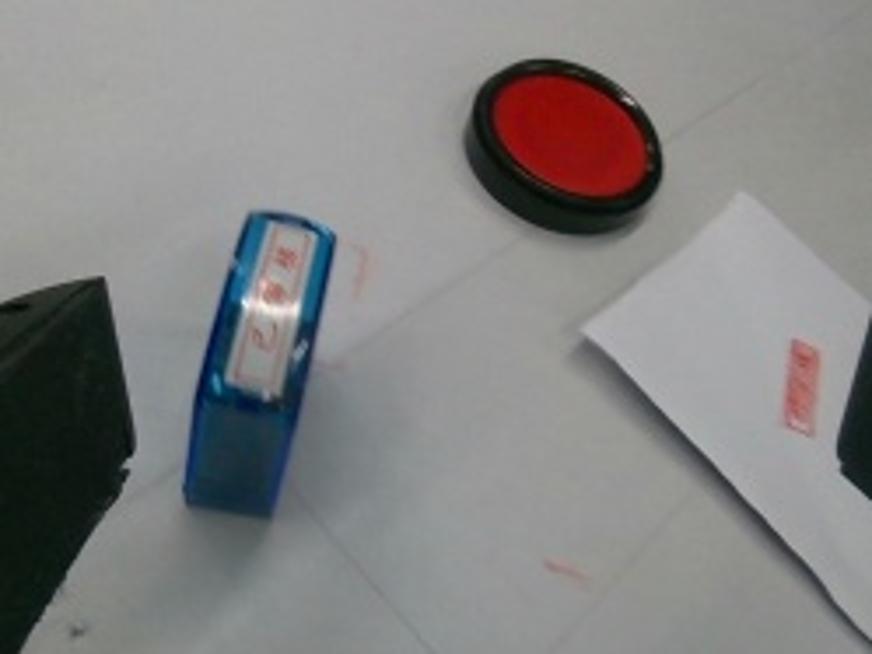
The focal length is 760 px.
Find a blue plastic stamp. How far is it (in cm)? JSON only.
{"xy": [260, 347], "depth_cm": 14.0}
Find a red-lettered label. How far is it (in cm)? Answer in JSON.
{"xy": [803, 379], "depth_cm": 24.1}
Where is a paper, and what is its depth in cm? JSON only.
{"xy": [737, 333], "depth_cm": 24.3}
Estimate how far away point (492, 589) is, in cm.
18.3
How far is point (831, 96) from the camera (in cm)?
33.2
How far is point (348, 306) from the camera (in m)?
0.213
